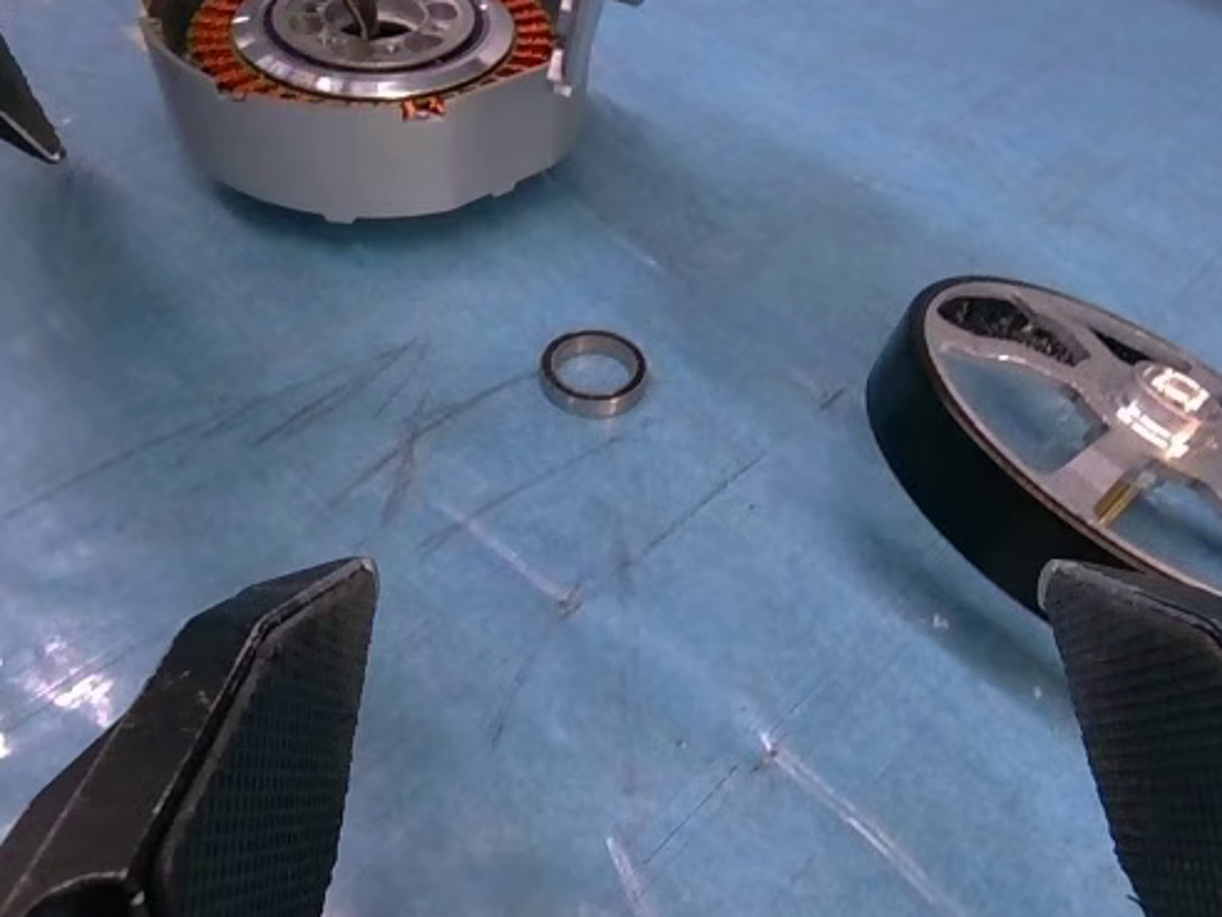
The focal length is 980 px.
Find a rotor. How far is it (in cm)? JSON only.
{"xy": [1158, 411], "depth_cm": 16.3}
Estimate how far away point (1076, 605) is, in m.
0.097
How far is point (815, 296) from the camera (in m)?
0.216
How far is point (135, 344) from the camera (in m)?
0.187
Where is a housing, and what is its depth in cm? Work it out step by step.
Position in the image: (351, 140)
Opposite edges: (152, 63), (589, 63)
Size in pixels = 589 - 152 = 437 px
Actual size ≈ 8.7 cm
Depth = focal length * actual size / size in pixels = 980 * 8.7 / 437 = 19.5 cm
